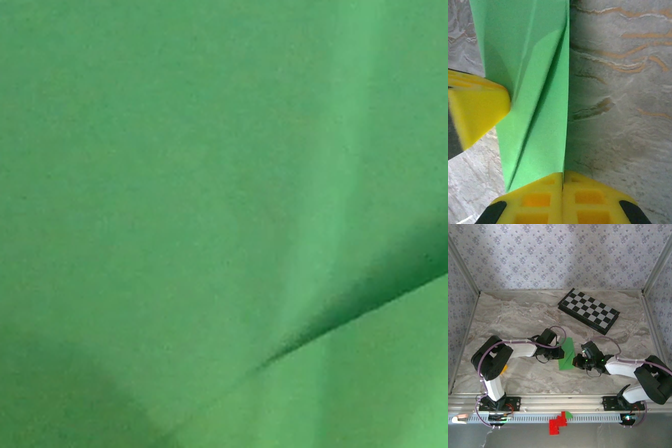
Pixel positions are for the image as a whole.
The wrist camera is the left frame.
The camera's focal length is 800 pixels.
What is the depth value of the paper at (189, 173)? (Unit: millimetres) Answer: approx. 81 millimetres
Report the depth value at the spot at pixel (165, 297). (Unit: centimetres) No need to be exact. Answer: approx. 8 centimetres
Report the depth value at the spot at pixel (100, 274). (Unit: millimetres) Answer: approx. 76 millimetres
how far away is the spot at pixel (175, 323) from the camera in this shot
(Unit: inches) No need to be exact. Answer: approx. 3 inches
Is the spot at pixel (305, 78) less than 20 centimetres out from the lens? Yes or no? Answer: yes
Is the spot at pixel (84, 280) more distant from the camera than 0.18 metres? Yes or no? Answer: no
